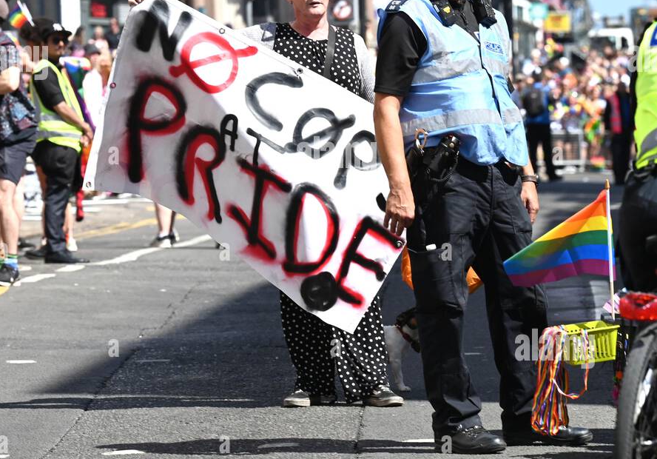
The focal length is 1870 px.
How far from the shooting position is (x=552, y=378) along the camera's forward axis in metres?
6.81

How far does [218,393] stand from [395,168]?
2375mm

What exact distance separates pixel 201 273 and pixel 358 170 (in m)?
6.38

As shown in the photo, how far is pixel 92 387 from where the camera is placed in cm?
890

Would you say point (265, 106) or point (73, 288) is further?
point (73, 288)

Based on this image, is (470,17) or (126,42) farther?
(126,42)

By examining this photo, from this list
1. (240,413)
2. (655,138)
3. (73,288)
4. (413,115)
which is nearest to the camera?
(655,138)

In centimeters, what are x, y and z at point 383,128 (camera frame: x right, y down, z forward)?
(20, -36, 670)

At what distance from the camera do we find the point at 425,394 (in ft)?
28.0

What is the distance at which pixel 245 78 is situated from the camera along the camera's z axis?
8.44 meters

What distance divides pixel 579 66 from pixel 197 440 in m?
44.3

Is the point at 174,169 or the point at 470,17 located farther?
the point at 174,169

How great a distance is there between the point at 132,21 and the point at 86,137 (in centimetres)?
625

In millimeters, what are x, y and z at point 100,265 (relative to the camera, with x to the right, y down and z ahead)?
(-1822, 287, 14978)

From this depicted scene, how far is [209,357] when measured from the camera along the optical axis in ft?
32.5

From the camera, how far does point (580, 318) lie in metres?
9.98

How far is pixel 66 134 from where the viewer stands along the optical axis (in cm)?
1468

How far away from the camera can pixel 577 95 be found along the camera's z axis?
38.9 metres

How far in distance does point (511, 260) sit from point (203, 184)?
6.68 ft

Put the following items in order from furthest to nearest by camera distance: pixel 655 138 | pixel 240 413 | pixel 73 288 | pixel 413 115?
pixel 73 288 > pixel 240 413 > pixel 413 115 > pixel 655 138

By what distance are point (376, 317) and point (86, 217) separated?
1310cm

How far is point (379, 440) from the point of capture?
7311mm

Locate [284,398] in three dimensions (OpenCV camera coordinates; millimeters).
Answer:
(-198, 759, 8409)
